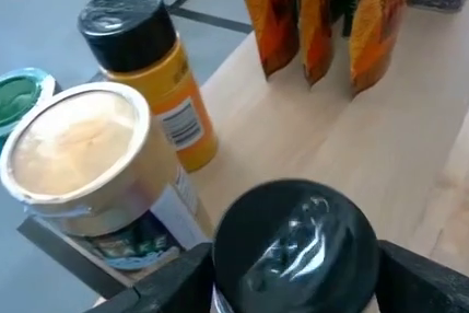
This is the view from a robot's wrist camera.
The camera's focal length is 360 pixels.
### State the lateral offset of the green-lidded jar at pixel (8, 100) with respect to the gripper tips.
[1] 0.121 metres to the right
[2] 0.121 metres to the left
2

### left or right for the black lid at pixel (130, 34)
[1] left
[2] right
1

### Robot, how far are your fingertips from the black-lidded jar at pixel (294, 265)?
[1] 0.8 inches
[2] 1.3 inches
1

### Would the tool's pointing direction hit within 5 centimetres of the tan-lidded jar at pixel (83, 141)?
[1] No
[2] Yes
1

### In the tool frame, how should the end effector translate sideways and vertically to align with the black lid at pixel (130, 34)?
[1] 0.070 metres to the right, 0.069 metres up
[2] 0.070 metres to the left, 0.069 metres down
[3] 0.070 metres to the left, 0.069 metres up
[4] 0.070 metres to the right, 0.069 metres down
3

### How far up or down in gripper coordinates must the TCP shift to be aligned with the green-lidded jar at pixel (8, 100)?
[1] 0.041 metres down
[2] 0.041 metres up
2

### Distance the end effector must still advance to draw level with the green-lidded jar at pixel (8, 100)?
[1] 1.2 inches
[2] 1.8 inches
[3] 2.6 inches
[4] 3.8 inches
3

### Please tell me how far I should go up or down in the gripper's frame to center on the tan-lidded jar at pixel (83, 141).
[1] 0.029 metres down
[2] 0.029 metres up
2

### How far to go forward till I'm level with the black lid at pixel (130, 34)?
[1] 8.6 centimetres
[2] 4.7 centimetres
1

